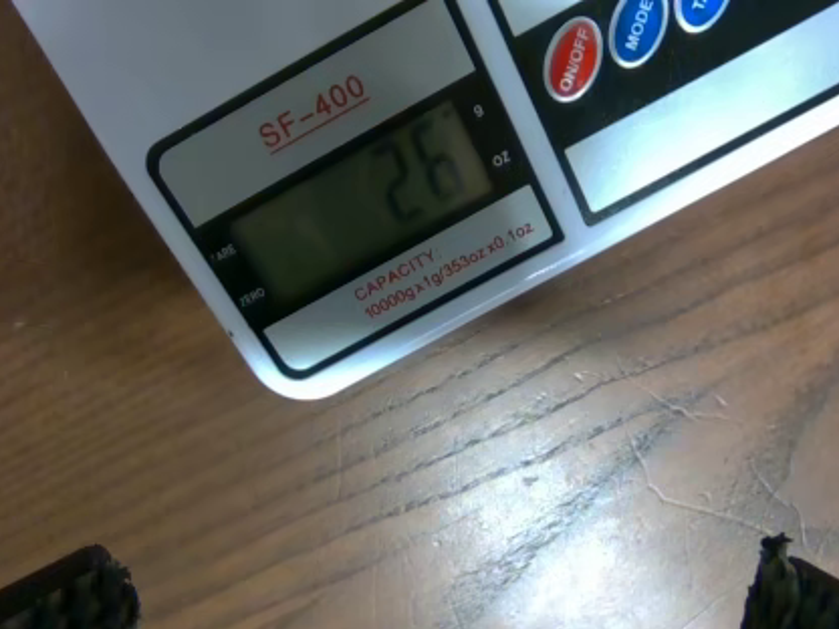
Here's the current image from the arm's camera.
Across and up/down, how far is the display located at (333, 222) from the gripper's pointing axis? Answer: 2.2 cm left, then 3.9 cm up
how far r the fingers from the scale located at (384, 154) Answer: 8.5 cm
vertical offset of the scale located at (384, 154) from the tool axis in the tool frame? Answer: 5.2 cm up
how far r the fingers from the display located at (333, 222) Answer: 7.8 cm
